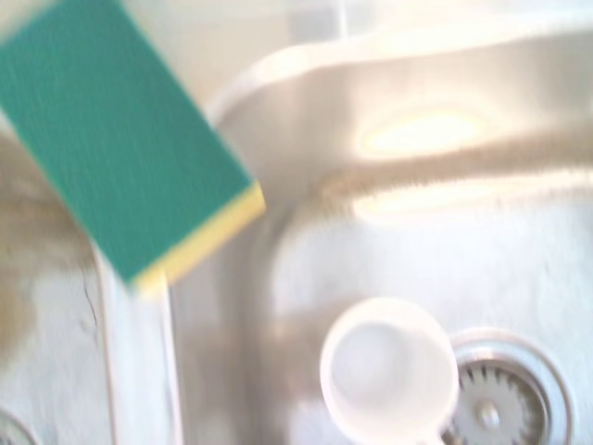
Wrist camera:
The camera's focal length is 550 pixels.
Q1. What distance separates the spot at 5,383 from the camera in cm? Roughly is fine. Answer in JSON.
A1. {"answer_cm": 43}

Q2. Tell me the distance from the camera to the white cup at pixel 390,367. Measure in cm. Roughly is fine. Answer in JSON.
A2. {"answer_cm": 40}

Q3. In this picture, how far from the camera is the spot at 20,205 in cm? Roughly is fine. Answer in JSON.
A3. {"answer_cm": 44}

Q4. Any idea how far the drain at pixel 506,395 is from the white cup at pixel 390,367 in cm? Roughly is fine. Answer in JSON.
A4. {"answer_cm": 10}

